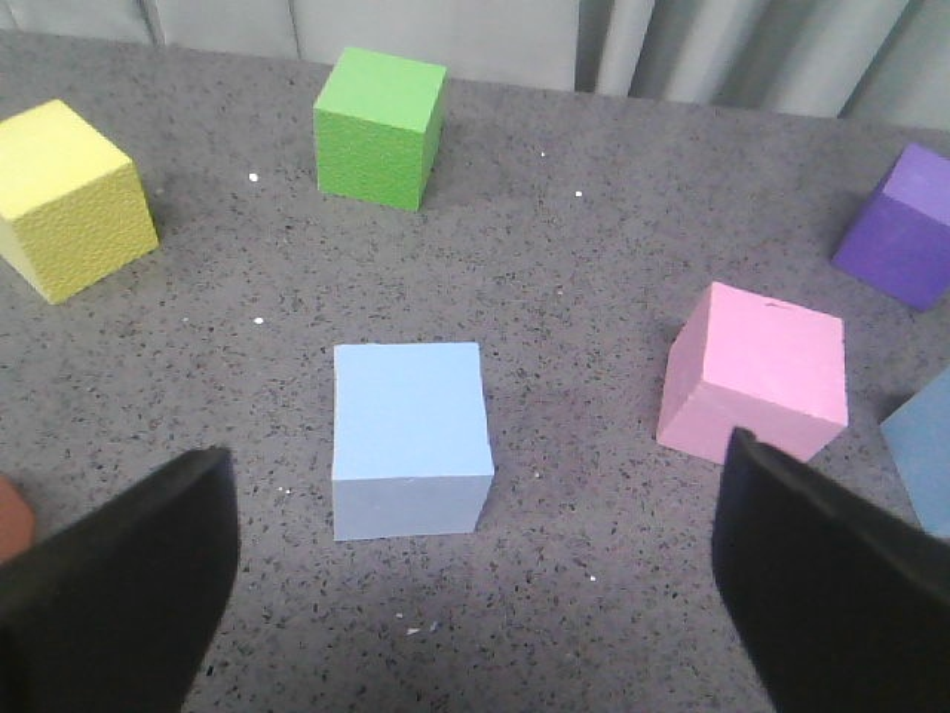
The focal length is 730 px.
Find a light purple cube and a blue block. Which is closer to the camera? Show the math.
Light purple cube: at (895, 248), depth: about 41.7 cm
Blue block: at (413, 471), depth: about 26.6 cm
Comparison: 26.6 < 41.7
Closer: blue block
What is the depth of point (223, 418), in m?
0.336
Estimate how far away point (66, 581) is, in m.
0.064
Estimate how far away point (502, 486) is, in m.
0.333
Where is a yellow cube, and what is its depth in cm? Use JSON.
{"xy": [74, 211], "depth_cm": 33.5}
